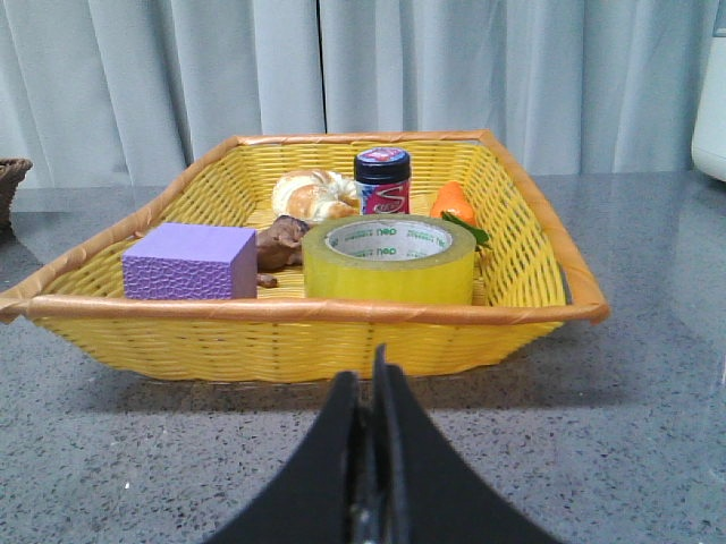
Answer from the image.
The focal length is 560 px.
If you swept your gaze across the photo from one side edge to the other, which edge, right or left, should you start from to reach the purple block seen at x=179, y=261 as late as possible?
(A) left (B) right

B

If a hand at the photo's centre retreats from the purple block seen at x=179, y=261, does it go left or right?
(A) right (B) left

A

